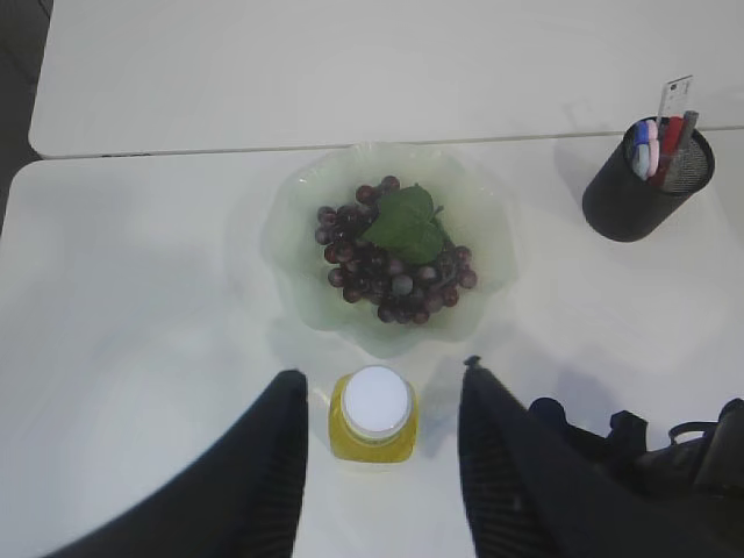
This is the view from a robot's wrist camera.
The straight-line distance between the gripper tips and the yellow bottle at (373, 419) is 21 centimeters.
